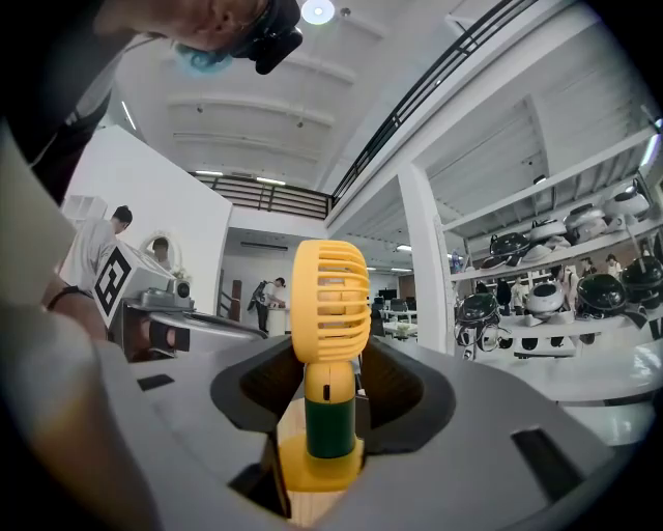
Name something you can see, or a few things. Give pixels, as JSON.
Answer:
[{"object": "green stem", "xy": [329, 420]}]

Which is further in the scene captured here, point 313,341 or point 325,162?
point 325,162

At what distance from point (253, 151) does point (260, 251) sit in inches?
160.38

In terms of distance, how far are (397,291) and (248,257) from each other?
18.231 ft

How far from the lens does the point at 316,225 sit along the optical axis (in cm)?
366.6

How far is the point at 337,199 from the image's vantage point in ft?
12.94

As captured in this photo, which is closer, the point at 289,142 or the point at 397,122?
the point at 397,122

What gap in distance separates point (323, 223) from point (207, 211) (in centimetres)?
259.3

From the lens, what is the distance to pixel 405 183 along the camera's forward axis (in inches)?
58.24

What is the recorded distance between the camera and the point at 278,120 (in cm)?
384.3

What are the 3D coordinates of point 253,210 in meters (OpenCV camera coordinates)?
(-1.745, -1.101, 3.180)

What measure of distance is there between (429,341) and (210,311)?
2.00m

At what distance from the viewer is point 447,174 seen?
5.789 ft

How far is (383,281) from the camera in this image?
588.3 centimetres

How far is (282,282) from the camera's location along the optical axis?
4118 millimetres

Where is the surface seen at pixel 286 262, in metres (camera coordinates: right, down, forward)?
(-1.303, 0.092, 4.374)

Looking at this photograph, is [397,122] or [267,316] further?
[267,316]

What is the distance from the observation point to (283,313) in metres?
3.73
